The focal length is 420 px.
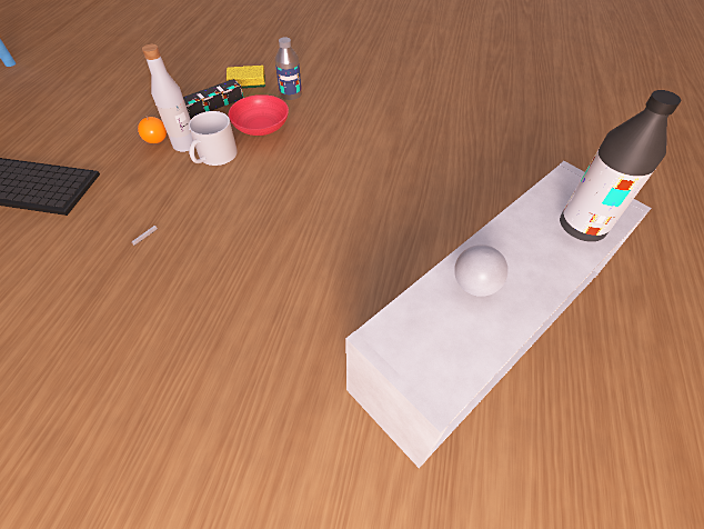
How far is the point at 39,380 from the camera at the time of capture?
2.210ft

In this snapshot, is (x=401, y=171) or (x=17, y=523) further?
(x=401, y=171)

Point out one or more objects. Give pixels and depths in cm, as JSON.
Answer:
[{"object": "mug", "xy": [214, 143], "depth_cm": 94.2}, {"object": "sponge", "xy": [248, 76], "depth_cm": 116.8}, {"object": "bottle", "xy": [169, 100], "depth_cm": 91.3}]

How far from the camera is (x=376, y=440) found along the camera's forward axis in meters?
0.62

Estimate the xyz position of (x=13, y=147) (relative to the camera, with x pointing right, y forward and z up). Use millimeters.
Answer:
(-812, 1022, 281)

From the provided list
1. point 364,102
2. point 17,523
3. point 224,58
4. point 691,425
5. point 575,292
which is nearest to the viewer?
point 17,523

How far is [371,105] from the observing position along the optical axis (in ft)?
3.73

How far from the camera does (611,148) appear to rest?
52.3 centimetres

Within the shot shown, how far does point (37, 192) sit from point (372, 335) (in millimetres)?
827

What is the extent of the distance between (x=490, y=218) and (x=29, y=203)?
96.5 centimetres

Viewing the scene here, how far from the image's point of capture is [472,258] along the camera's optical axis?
1.728ft

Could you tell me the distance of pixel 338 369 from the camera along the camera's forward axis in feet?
2.26

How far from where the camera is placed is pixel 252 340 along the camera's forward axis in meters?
0.72

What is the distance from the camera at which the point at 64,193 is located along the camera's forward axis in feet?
2.98

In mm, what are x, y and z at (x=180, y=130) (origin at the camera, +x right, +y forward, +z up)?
(-392, 973, 305)

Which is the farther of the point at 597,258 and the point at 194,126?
the point at 194,126

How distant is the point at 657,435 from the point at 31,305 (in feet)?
3.44

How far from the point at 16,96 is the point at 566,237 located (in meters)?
1.40
